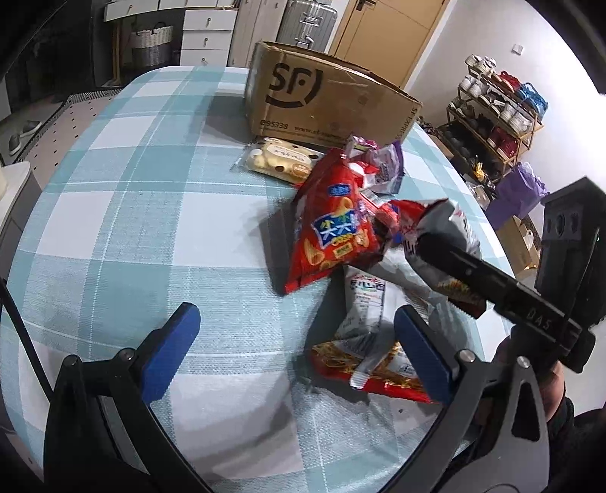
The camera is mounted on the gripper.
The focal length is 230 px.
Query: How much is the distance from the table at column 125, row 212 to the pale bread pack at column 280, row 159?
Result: About 15.9 cm
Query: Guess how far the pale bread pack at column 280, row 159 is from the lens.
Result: About 22.6 cm
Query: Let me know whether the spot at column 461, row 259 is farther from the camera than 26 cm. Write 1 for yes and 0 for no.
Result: 0
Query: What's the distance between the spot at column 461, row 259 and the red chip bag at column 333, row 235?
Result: About 8.8 cm
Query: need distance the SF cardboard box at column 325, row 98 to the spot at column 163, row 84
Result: About 32.8 cm
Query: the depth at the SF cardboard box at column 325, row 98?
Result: About 21.8 cm
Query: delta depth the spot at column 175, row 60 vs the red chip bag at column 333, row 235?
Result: About 102.6 cm
